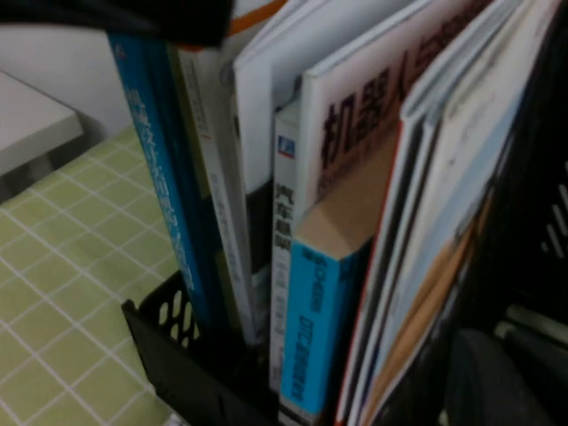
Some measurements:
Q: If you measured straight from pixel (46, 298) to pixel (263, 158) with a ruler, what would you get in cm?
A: 35 centimetres
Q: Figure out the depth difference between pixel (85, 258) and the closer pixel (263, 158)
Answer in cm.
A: 31 centimetres
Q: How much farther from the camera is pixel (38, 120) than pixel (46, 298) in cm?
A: 38 centimetres
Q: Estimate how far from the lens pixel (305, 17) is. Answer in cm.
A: 19 centimetres
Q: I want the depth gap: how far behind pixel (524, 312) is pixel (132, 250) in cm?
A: 7 centimetres
